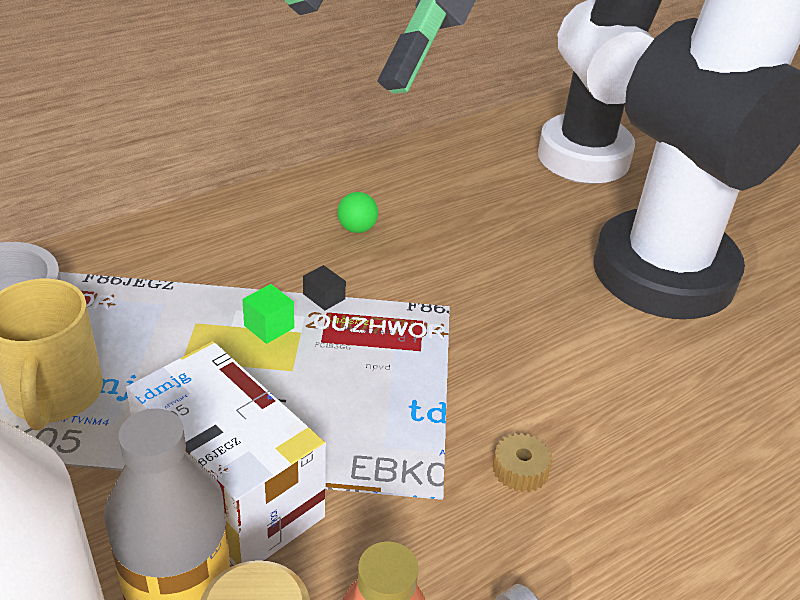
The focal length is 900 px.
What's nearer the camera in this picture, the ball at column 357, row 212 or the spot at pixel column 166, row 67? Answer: The ball at column 357, row 212 is closer.
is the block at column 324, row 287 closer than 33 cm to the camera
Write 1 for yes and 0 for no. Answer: 0
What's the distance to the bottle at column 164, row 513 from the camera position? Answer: Looks like 43.6 cm.
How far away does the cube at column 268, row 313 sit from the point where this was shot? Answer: 73.1 cm.
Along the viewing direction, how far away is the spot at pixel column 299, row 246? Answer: 85.5 cm or so.
